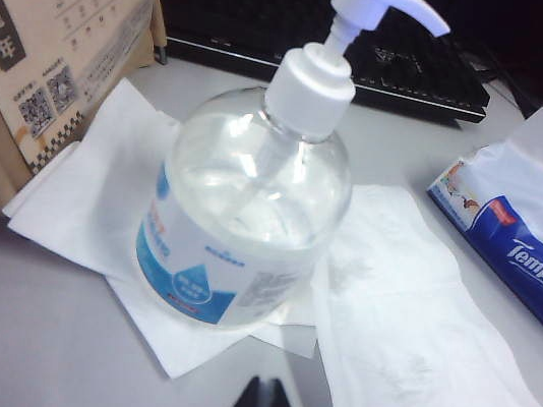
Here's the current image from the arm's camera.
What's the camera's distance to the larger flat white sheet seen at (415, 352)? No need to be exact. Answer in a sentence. It's roughly 272 mm from the lens.
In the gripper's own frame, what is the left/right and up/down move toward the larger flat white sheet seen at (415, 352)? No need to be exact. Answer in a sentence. The sideways and vertical offset from the gripper's axis to the larger flat white sheet seen at (415, 352) is 69 mm right and 131 mm down.
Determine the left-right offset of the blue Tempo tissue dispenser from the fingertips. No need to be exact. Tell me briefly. About 173 mm right, I think.
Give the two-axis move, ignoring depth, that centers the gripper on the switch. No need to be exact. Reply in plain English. 32 mm right and 63 mm up to line up with the switch.
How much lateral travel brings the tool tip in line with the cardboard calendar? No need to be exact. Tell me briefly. Best guess: 110 mm left.
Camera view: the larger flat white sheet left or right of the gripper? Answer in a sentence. For the larger flat white sheet, it's right.
